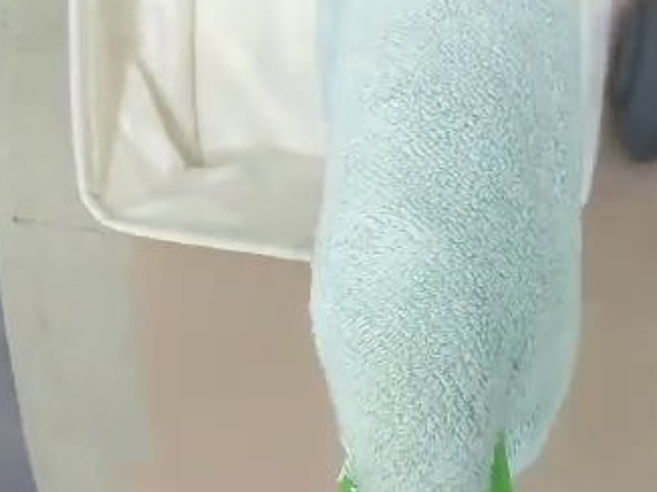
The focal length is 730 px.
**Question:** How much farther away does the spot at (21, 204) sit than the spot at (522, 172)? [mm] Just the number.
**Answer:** 1580

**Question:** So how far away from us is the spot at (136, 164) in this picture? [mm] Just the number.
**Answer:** 458

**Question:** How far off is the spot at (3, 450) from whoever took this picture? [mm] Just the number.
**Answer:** 2066

